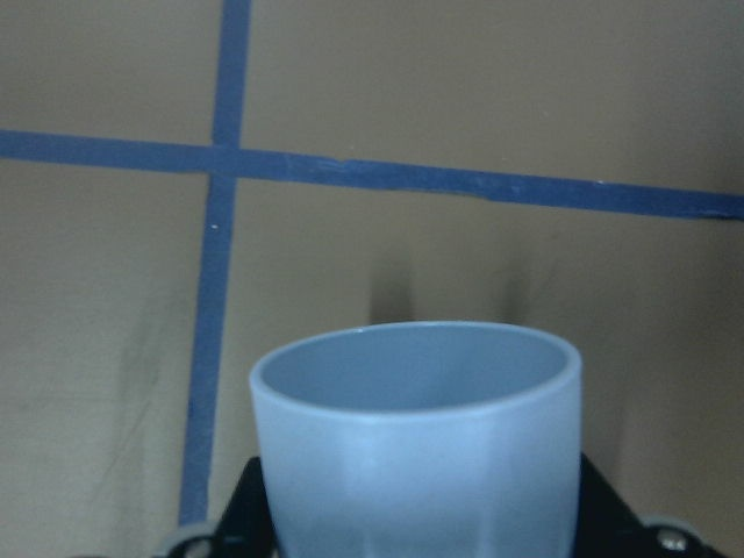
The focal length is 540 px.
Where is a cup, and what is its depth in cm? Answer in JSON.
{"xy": [416, 438], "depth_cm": 11.3}
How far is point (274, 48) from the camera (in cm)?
18.6
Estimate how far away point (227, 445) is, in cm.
18.9
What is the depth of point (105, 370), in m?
0.189
